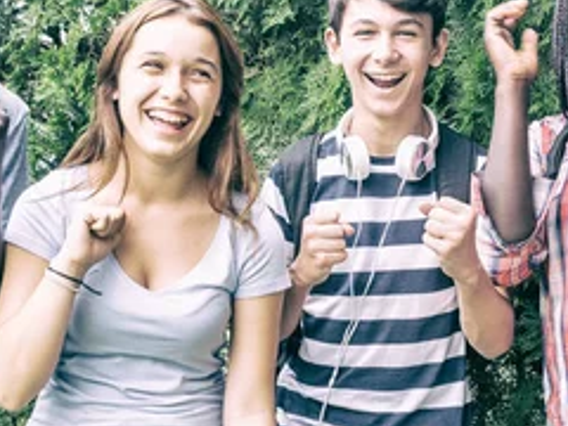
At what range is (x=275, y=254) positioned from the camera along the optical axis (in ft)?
10.00

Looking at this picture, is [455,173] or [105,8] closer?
[455,173]

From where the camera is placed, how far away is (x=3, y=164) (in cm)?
324

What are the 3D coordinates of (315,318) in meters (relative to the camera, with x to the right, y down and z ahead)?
(0.09, 0.29, 3.23)

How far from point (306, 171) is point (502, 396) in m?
1.11

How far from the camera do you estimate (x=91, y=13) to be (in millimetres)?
4378

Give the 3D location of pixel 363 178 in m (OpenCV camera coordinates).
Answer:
(0.22, -0.09, 3.19)

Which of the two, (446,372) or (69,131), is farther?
(69,131)

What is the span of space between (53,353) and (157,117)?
634 mm

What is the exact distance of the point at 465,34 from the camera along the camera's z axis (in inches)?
145

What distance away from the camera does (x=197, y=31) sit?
9.94ft

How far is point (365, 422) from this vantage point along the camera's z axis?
10.3ft

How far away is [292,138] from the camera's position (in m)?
3.97

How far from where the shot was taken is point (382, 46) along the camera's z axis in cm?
318

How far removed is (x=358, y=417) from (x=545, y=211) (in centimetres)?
75

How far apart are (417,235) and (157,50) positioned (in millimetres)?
842

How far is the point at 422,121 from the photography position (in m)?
3.32

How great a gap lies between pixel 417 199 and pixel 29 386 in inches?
44.0

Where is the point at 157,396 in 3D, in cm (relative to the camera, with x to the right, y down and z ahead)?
(-31, 46, 297)

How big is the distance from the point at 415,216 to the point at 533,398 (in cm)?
94
